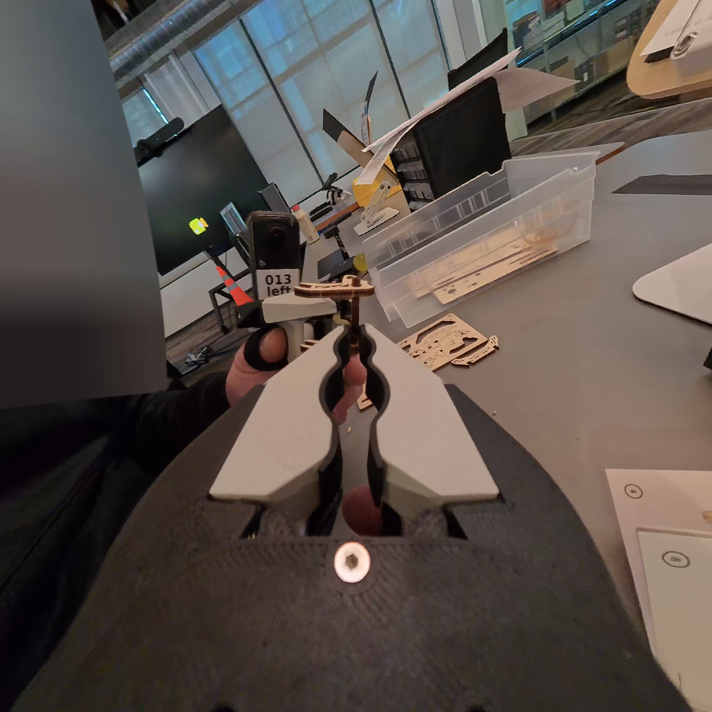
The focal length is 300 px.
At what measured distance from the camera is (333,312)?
14.5 cm

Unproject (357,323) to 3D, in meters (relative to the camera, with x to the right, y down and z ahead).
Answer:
(0.001, -0.015, 0.140)

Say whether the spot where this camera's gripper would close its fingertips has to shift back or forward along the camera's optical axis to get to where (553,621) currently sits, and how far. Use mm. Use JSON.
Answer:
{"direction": "back", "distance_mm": 109}

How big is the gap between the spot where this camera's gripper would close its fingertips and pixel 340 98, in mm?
5259

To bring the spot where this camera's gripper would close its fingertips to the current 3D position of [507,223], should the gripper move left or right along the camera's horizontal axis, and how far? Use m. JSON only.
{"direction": "right", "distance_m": 0.186}

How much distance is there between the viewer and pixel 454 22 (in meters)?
3.778

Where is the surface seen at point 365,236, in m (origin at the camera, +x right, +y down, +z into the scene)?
(0.035, -0.427, 1.066)

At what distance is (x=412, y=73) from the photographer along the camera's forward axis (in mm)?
4040

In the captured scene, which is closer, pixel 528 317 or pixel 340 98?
pixel 528 317

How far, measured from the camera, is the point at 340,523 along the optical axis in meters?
0.252

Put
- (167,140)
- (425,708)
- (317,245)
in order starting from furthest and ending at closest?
(167,140) → (317,245) → (425,708)

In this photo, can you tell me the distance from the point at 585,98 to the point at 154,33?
16.728ft

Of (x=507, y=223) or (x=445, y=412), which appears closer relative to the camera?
(x=445, y=412)

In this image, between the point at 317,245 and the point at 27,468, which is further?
the point at 317,245

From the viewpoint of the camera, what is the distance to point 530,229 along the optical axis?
0.377m

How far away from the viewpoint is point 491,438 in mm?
77

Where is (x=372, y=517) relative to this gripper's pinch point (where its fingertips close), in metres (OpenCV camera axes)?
(0.012, 0.133, 0.065)

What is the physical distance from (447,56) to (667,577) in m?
5.668

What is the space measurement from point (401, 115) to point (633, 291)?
517.5 centimetres

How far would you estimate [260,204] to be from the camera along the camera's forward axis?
3.339 m

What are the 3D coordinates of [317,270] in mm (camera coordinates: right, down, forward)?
(-130, -286, 1005)

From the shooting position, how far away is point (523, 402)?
0.258 m

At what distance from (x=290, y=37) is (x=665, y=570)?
5.510 metres

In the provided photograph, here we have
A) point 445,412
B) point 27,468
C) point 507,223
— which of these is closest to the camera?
point 445,412

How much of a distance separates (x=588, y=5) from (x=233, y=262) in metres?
5.319

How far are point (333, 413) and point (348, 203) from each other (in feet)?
6.127

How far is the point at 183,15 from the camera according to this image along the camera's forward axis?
3.008 meters
